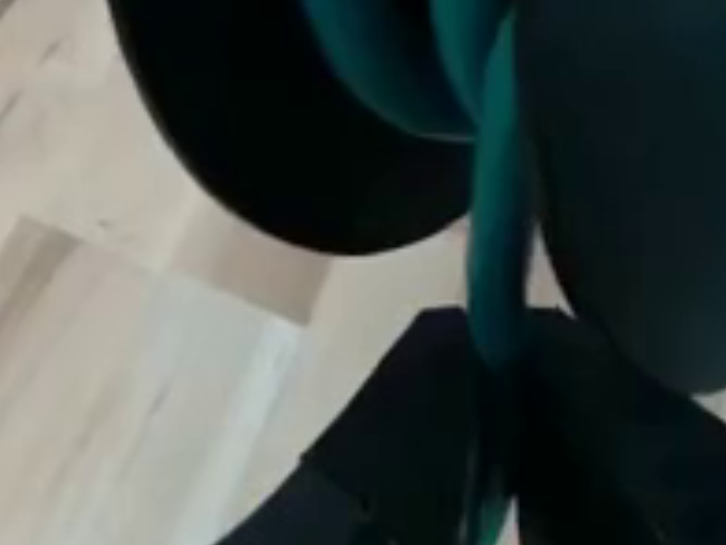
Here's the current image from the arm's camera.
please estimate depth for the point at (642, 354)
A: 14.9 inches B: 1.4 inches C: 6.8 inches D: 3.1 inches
D
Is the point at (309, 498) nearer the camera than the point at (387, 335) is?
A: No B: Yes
B
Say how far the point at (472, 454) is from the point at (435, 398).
0.3 inches
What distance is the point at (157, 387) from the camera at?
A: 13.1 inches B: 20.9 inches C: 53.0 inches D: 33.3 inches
A
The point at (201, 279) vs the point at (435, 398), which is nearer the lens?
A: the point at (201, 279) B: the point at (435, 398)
B
